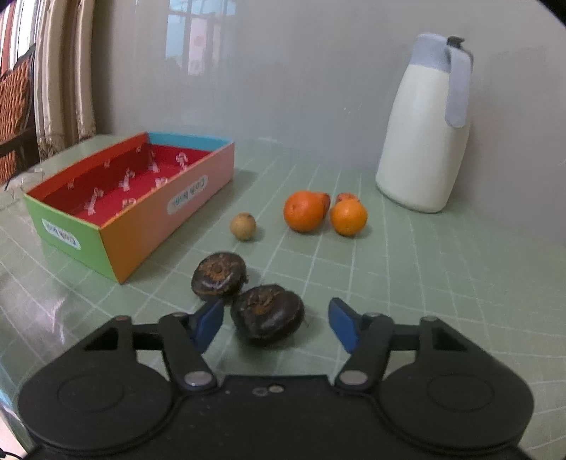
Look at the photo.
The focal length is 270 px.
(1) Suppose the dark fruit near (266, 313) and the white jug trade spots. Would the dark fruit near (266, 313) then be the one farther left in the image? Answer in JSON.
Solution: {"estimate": "no"}
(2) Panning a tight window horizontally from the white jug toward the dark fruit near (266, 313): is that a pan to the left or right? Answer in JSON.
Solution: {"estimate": "left"}
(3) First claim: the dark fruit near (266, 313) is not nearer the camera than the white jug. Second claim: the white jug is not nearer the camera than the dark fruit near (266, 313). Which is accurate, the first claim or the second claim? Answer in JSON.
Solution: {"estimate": "the second claim"}
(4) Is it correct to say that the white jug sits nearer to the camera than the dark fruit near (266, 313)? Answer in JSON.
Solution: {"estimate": "no"}
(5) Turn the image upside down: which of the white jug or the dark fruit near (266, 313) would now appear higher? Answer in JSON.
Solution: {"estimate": "the dark fruit"}
